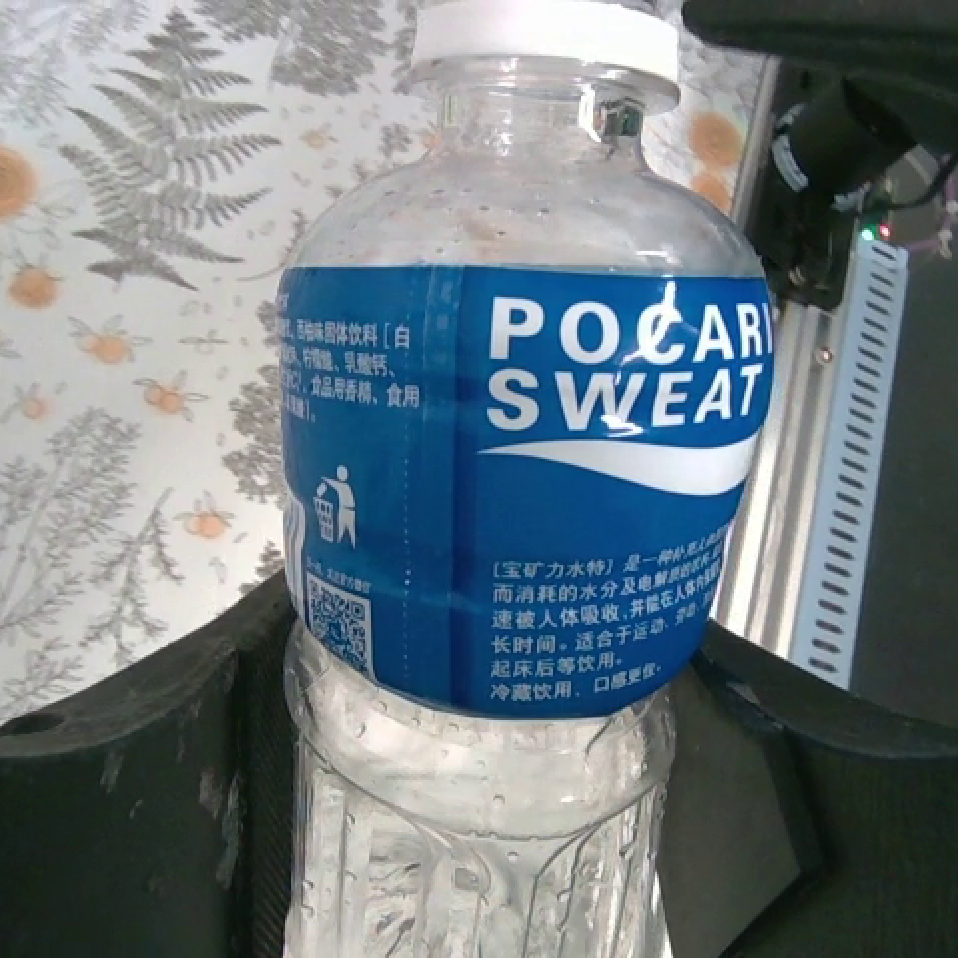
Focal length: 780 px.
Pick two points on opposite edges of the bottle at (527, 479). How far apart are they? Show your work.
Real size ≈ 5.3 cm
Edges: (288, 479), (743, 479)
Apparent size = 743 - 288 = 455 px
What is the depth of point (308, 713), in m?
0.102
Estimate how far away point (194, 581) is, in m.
0.352
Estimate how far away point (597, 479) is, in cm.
7.8
